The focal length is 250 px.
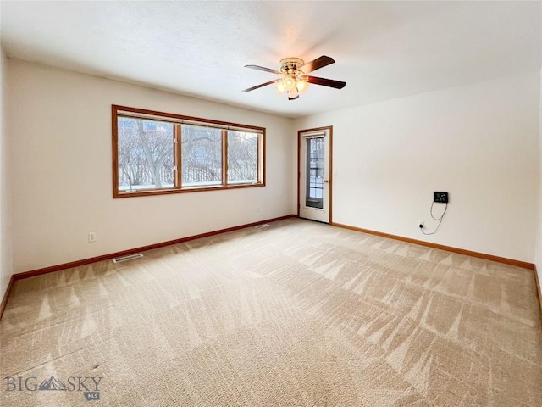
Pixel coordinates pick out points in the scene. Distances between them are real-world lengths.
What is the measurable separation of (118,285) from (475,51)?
4.48 metres

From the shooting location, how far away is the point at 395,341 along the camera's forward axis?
1.85 m

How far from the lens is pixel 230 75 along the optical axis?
10.7 ft

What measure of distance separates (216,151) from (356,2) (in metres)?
3.43

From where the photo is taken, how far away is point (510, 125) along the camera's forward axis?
3.25 m

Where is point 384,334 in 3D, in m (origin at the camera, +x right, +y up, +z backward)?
(0.88, -1.01, -1.93)

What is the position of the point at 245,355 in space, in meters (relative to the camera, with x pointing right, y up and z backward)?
(-0.18, -1.04, -1.71)

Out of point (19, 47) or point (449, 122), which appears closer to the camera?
point (19, 47)

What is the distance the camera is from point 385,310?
7.34 ft

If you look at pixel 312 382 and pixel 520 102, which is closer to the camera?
pixel 312 382

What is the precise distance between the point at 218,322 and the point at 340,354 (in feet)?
3.24

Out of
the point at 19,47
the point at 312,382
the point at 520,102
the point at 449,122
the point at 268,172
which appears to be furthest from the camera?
the point at 268,172

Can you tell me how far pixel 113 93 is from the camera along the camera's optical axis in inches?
135

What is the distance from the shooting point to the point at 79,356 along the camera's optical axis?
1.70 meters

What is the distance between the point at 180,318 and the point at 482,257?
4.01 meters

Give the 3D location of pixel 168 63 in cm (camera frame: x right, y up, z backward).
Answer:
(-117, 161, -287)

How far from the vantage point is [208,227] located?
4656 mm

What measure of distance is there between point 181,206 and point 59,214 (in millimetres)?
1601

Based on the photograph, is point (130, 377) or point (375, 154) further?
point (375, 154)

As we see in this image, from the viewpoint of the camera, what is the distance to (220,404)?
1.36 metres

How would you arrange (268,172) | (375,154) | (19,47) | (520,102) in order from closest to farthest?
1. (19,47)
2. (520,102)
3. (375,154)
4. (268,172)

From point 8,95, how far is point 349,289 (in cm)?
422

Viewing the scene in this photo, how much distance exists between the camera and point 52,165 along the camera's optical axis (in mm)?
3006
